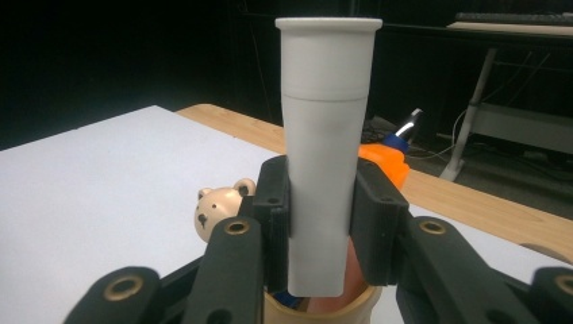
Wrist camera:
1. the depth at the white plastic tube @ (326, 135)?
0.07 meters
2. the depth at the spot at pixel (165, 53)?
1.04 meters
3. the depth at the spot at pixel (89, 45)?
0.81 meters
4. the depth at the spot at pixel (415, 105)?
1.64 meters
